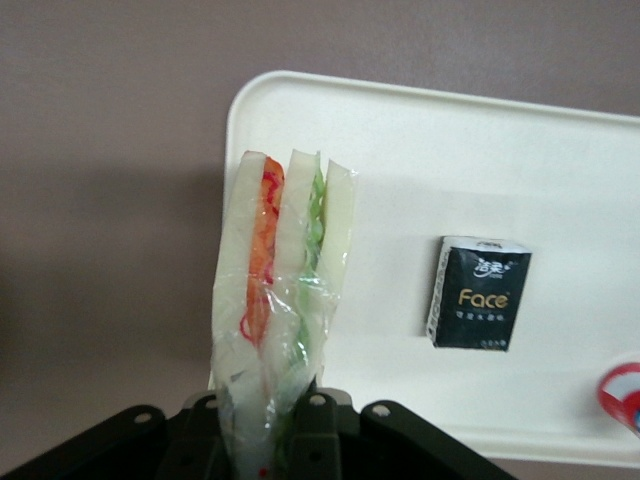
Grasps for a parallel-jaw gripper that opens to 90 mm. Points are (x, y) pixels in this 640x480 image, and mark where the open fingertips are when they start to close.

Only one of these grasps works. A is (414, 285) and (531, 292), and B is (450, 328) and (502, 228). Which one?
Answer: A

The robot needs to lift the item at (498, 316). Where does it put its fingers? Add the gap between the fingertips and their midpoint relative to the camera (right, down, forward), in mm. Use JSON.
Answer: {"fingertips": [[420, 287], [524, 296]], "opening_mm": 79, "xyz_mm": [111, 34, 285]}

